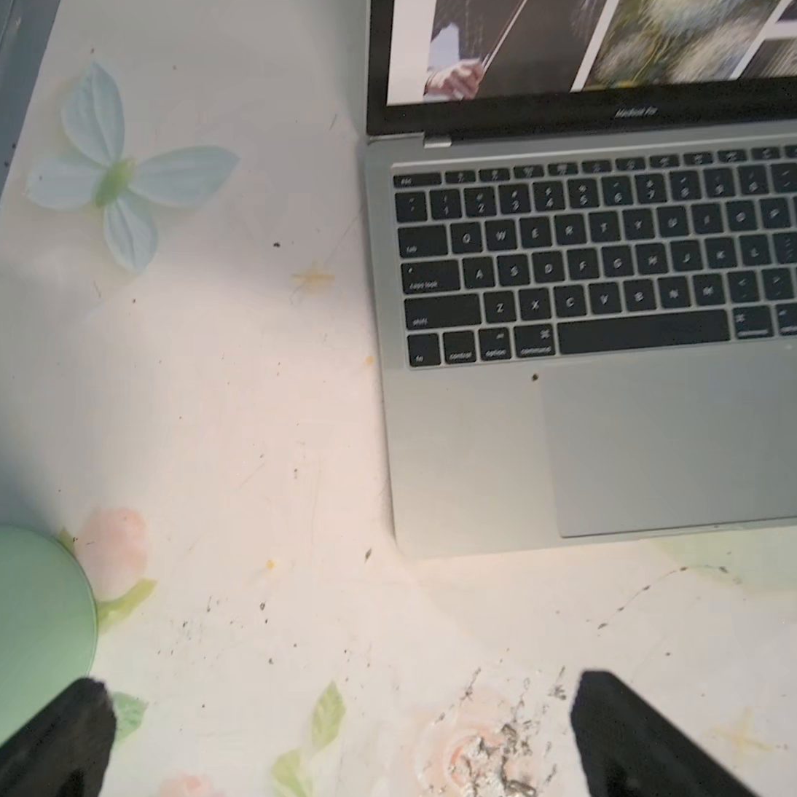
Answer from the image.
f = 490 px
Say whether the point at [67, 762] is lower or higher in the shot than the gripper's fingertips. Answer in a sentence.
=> In the shot, the point at [67, 762] appears lower than the gripper's fingertips.
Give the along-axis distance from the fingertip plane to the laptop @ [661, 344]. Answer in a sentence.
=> I'd say 19.0 centimetres.
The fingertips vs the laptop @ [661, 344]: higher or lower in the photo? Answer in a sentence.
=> The fingertips are lower in the photo.
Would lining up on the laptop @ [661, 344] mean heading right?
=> yes
